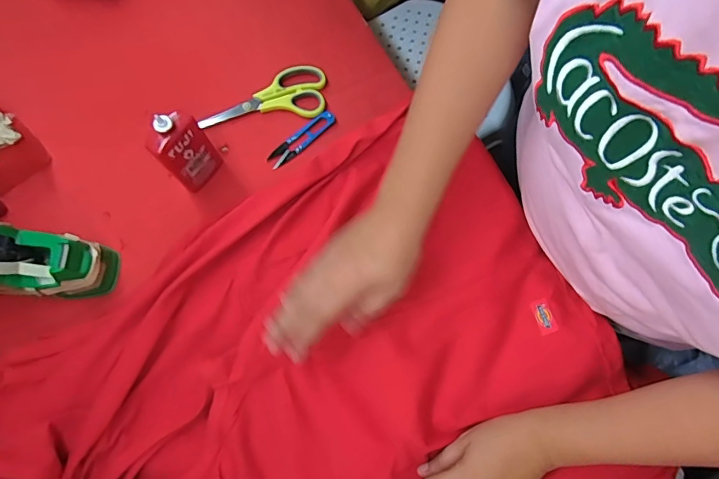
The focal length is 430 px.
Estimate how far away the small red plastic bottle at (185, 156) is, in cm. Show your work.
Endpoints: (153, 115), (212, 177)
Physical size ≈ 9.7 cm
Apparent size = √((212 - 153)² + (177 - 115)²) = 86 px
Distance = focal length × physical size / apparent size = 430 × 9.7 / 86 = 48.5 cm
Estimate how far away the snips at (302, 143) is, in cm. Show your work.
Endpoints: (268, 161), (332, 112)
Physical size ≈ 10.5 cm
Apparent size = √((332 - 268)² + (161 - 112)²) = 81 px
Distance = focal length × physical size / apparent size = 430 × 10.5 / 81 = 55.7 cm
